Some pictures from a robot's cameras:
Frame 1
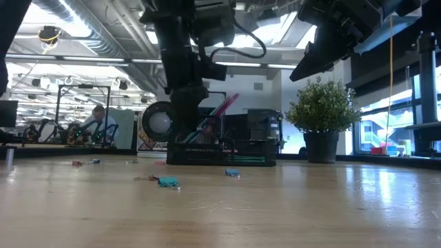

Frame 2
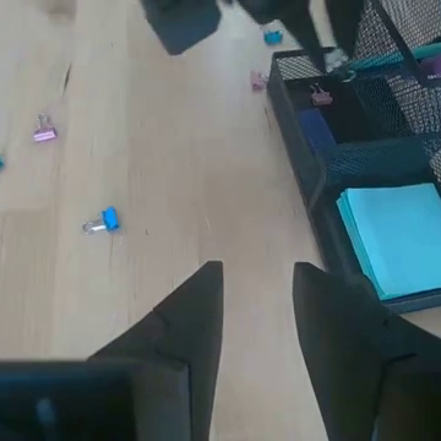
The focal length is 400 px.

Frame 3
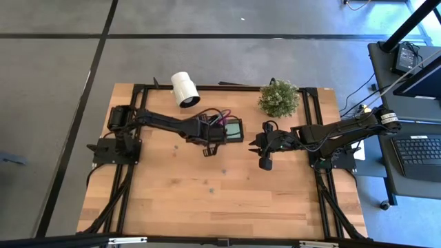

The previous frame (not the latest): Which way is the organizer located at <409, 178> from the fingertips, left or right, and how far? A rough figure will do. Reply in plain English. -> 125 mm right.
